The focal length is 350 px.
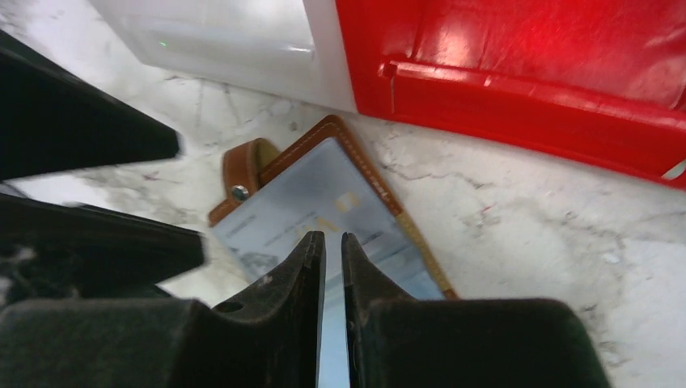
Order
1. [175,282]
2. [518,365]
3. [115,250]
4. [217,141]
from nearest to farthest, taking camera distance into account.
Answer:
[518,365], [115,250], [217,141], [175,282]

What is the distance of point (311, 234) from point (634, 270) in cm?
13.2

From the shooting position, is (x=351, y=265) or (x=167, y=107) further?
(x=167, y=107)

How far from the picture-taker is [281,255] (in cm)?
19.1

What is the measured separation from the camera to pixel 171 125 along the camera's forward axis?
0.219 meters

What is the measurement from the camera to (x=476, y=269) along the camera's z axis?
0.165 m

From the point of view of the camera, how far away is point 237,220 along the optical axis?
0.192 meters

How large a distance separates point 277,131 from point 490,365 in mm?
176

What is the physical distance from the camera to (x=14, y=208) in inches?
3.13

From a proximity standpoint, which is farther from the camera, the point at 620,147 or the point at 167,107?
the point at 167,107

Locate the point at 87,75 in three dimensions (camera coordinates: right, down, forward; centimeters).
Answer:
(-17.7, -8.3, 23.9)

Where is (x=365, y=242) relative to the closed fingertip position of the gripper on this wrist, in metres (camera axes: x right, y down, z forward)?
(0.015, 0.004, 0.025)

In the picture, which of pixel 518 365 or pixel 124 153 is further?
pixel 124 153

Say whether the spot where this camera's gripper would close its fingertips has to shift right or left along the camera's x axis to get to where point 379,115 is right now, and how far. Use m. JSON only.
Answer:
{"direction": "right", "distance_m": 0.018}

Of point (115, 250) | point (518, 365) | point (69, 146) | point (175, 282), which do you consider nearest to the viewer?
point (518, 365)

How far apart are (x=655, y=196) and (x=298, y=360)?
146 millimetres

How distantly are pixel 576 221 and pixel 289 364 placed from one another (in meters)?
0.135

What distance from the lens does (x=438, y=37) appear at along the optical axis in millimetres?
149

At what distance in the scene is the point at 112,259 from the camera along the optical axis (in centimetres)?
10.1

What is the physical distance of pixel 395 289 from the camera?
0.085 metres

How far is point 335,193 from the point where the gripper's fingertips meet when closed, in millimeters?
32

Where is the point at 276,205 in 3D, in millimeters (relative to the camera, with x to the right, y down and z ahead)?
(-36, 5, 184)

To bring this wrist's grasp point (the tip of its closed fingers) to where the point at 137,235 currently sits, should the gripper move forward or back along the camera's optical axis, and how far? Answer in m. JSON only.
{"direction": "back", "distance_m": 0.049}

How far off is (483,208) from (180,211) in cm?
18.5

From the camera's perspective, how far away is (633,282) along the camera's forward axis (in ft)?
0.466

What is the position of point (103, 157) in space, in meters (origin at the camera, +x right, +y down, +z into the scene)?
(-0.096, -0.015, 0.138)

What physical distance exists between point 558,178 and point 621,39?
55 millimetres
